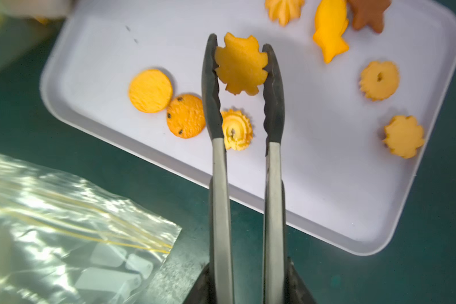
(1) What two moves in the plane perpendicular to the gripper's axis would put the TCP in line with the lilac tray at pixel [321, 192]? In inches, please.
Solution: 3.2 in to the right and 1.1 in down
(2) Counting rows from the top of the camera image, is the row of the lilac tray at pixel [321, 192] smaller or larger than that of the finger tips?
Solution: Smaller
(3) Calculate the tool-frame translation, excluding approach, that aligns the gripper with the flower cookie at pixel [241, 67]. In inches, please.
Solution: 0.2 in to the left and 3.4 in up
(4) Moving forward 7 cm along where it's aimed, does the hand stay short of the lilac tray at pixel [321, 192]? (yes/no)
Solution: Yes
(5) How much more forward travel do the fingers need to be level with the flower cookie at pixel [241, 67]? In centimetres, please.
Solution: 7.2 cm
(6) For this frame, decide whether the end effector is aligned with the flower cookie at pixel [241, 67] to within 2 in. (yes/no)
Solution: No
